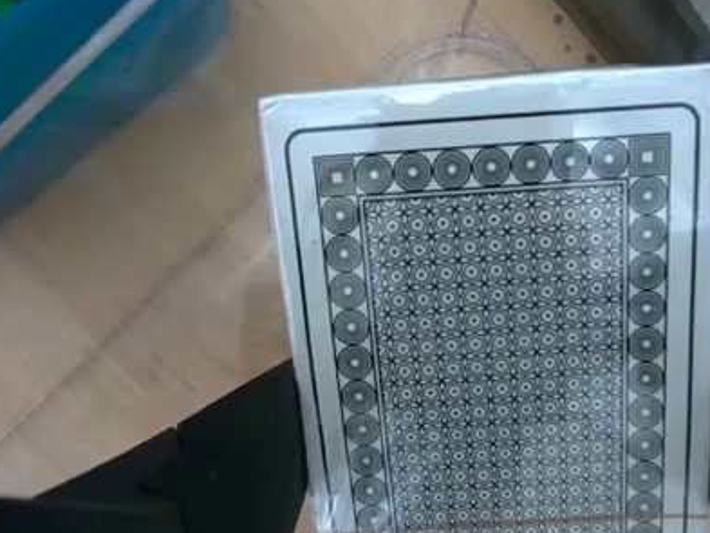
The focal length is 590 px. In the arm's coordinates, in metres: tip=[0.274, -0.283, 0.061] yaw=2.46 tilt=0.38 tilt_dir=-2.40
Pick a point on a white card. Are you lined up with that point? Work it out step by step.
White card: pixel (499, 206)
Going straight down, the gripper lands at: (496, 378)
Error right in the image ≈ -0.003 m
Error up in the image ≈ 0.028 m
Image right, in the arm's axes = (cos(yaw), sin(yaw)) = (cos(2.46), sin(2.46)) = (-0.777, 0.630)
Image up, in the arm's axes = (-sin(yaw), cos(yaw)) = (-0.630, -0.777)
Move = error right * image right + error up * image up = -0.003 * (-0.777, 0.630) + 0.028 * (-0.630, -0.777) = (-0.015, -0.024) m
Target = tip + move = (0.274, -0.283) + (-0.015, -0.024) = (0.259, -0.307) m
Length of the move = sqrt((-0.015)^2 + (-0.024)^2) = 0.028 m
Lined up (within 0.02 m)? 0.028 >= 0.02, so no
